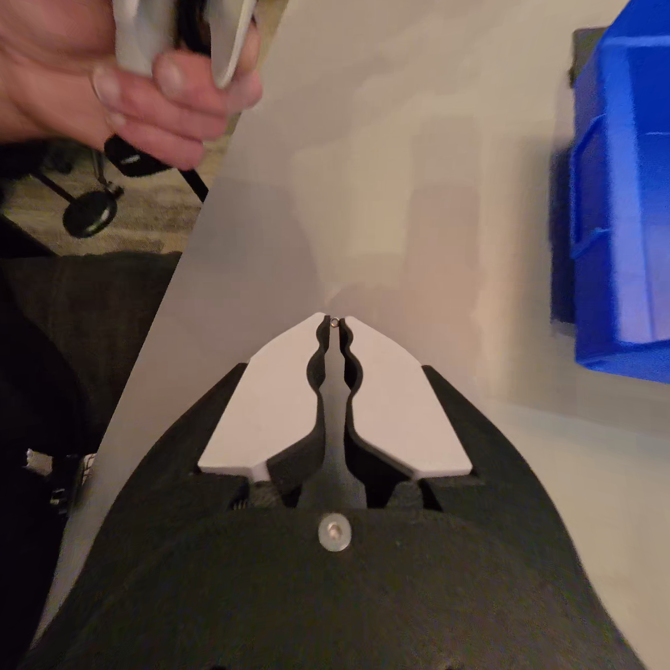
- How far does the white table at <417, 181> lie from the point of view of this shot?
(A) 12.0 centimetres
(B) 3.5 centimetres
(C) 6.5 centimetres
(D) 22.3 centimetres
- (D)
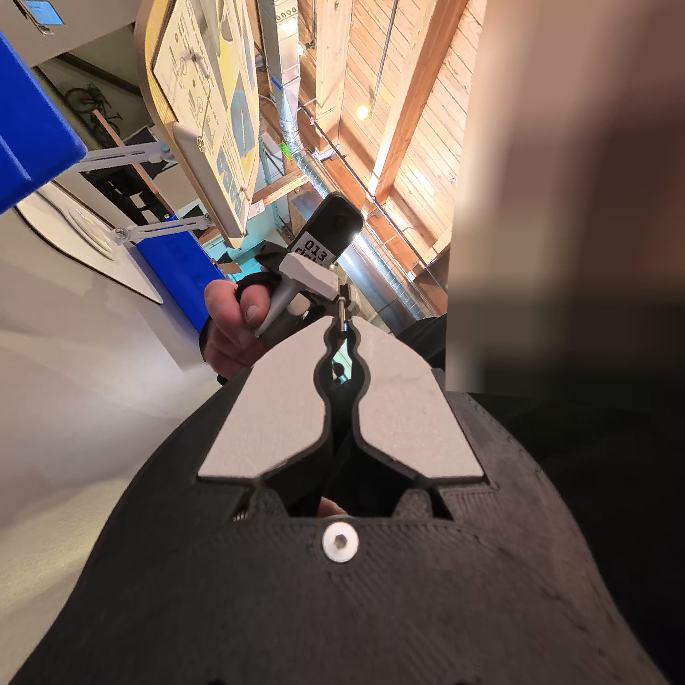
- How far does the stand at <207, 122> lie from the point of view of this shot?
(A) 35.6 centimetres
(B) 98.8 centimetres
(C) 21.4 centimetres
(D) 59.3 centimetres
- (A)
